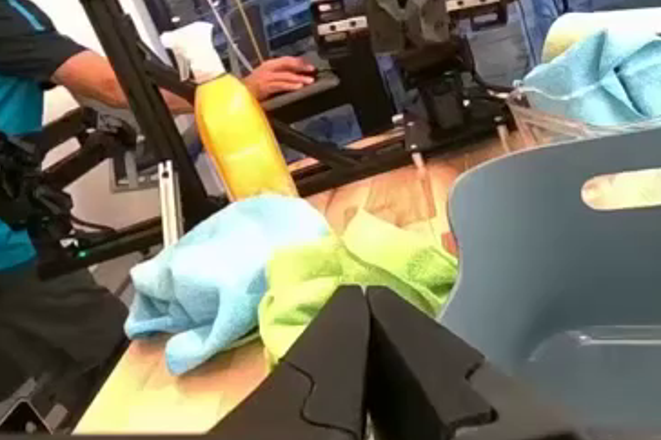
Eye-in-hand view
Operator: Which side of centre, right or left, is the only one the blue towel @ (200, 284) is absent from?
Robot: Right.
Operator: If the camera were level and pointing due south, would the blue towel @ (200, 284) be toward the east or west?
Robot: East.
